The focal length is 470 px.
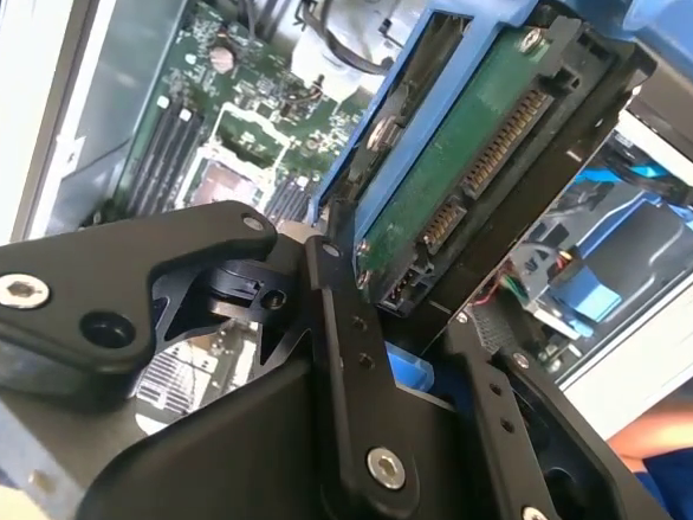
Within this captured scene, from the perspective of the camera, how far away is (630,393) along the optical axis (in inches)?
24.19

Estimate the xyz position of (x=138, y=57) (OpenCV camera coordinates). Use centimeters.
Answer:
(-15.1, -14.8, 34.2)

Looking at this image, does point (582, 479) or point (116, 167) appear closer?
point (582, 479)

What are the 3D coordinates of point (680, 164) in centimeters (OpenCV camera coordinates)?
(21.0, -6.0, 28.6)

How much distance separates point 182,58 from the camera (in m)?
0.401

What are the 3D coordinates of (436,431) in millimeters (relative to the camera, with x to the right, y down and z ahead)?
(17, 32, 88)

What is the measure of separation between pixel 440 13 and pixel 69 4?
214mm

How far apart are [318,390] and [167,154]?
1.368 feet

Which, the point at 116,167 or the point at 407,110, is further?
the point at 116,167

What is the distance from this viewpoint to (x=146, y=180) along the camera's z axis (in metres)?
0.458

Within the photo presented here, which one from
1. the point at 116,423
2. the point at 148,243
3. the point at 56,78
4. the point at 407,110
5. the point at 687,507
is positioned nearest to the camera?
the point at 116,423

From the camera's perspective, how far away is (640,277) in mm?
348

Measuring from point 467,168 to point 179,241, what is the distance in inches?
2.42

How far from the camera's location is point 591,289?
346mm

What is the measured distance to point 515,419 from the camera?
0.089 m

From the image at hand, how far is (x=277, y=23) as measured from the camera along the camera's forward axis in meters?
0.394

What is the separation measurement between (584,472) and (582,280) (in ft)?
0.971

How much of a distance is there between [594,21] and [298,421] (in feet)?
0.300

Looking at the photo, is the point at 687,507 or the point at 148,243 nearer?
the point at 148,243

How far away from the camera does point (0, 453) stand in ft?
0.209

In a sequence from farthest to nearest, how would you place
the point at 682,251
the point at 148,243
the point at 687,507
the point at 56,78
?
the point at 687,507 → the point at 682,251 → the point at 56,78 → the point at 148,243

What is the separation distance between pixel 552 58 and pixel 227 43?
1.200 ft

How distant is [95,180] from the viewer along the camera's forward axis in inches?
15.51
